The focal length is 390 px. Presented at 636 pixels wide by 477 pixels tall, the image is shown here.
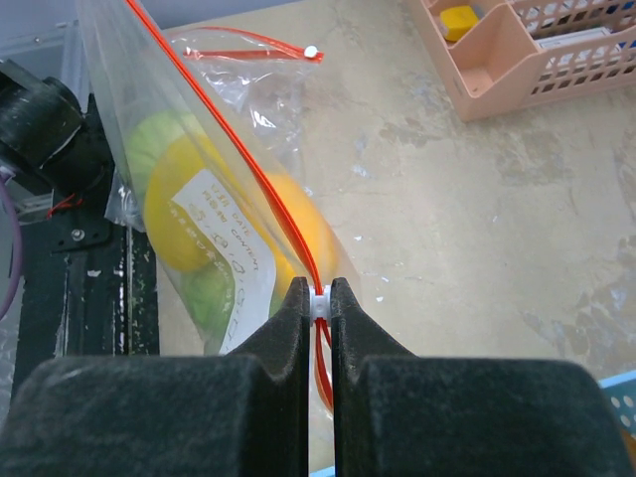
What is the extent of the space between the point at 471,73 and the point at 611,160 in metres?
0.198

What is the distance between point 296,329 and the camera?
93mm

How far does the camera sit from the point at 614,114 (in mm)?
469

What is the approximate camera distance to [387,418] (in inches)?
1.26

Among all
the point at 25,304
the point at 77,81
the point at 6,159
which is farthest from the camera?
the point at 77,81

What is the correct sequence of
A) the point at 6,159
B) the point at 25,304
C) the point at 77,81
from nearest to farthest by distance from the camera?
the point at 6,159 → the point at 25,304 → the point at 77,81

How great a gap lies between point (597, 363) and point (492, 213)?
0.175m

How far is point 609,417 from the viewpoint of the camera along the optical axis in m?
0.032

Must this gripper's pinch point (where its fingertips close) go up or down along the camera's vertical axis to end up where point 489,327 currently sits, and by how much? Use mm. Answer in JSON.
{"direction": "down", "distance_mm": 66}

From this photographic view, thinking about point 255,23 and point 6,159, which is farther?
point 255,23

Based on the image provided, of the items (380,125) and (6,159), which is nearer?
(6,159)

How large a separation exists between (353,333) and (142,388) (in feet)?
0.202

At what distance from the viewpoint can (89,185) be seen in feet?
1.493

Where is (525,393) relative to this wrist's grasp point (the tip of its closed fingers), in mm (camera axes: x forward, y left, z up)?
(-117, -18, 3)

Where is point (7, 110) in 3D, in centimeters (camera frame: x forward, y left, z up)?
(34.5, 28.4, 11.9)

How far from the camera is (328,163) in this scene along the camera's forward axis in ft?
1.540

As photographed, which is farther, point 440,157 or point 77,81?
point 77,81

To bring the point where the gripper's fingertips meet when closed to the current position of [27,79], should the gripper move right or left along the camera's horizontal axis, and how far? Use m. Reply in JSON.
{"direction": "left", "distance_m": 0.274}

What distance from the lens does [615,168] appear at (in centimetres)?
44.0

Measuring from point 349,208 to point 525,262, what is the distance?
194mm

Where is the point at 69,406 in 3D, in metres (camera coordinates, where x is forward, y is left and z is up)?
(0.032, 0.021, -0.014)

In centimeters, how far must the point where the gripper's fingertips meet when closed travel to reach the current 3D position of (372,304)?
25.6

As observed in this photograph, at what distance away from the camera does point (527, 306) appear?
385mm

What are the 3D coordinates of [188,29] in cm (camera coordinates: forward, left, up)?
(58.7, 20.7, 32.6)

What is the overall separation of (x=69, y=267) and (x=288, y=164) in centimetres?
27.3

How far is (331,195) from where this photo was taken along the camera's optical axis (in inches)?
17.77

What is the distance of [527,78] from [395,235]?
0.230 meters
